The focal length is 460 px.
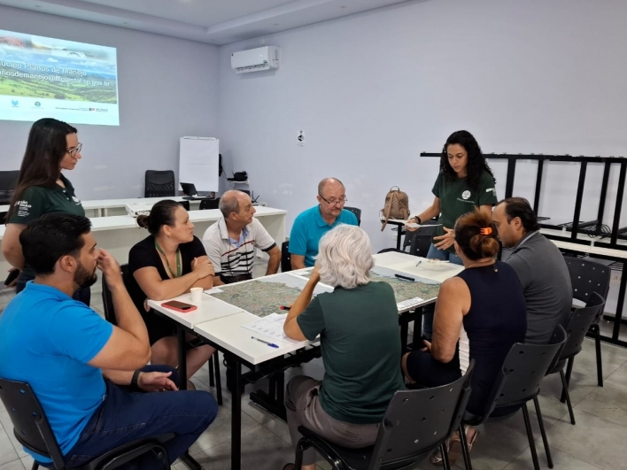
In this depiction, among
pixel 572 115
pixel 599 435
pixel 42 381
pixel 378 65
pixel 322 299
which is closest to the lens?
pixel 42 381

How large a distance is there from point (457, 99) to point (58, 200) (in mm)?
4235

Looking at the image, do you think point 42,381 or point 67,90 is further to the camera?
point 67,90

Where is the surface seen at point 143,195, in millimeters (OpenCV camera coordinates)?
(-2839, -663, 7630)

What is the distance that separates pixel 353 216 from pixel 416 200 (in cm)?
239

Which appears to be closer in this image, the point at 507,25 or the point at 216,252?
the point at 216,252

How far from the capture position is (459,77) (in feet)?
16.6

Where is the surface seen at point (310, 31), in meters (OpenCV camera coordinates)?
(-0.05, -2.89, 6.56)

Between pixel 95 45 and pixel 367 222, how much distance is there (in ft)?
15.9

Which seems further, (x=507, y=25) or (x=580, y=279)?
(x=507, y=25)

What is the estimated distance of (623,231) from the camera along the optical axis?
3.84 meters

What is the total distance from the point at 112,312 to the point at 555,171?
13.4ft

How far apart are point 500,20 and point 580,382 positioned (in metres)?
3.50

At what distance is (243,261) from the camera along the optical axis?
3049 millimetres

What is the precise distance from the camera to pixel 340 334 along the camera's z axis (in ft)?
5.22

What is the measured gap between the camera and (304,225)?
314cm

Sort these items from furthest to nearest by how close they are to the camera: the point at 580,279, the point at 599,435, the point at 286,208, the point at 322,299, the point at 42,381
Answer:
1. the point at 286,208
2. the point at 580,279
3. the point at 599,435
4. the point at 322,299
5. the point at 42,381

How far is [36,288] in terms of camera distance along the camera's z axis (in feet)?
4.52

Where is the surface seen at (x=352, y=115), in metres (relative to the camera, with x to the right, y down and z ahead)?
(0.52, -1.59, 6.15)

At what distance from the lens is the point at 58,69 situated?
6.54 m

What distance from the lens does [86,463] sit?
4.70ft

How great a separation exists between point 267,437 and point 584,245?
305 centimetres

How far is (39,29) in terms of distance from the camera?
6.32 meters
